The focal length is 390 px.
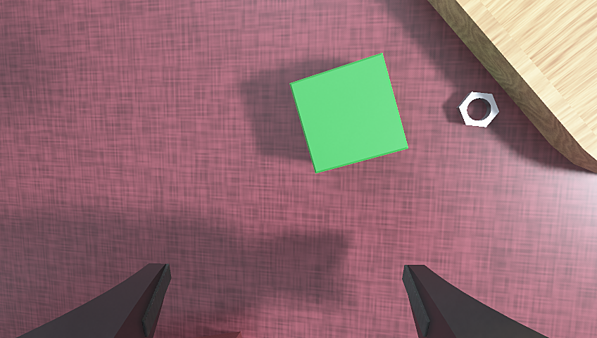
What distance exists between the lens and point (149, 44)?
0.187 metres

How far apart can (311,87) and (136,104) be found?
99 millimetres

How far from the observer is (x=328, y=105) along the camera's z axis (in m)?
0.139

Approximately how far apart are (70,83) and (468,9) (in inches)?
7.27

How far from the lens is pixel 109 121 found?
196mm

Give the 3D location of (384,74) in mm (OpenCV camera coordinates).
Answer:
(29, -32, 134)

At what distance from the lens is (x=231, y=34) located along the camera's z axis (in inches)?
7.01

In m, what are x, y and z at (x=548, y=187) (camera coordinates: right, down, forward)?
(0.100, 0.007, 0.158)

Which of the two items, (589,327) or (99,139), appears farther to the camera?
(99,139)

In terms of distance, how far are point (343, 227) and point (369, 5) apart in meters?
0.096

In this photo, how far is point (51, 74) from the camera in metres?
0.200

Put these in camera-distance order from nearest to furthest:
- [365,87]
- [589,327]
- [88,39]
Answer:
[365,87] → [589,327] → [88,39]

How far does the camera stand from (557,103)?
0.130 metres

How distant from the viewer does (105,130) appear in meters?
0.197

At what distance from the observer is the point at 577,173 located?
155 millimetres

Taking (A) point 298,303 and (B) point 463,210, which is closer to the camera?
(B) point 463,210

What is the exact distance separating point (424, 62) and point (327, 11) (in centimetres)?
4.6
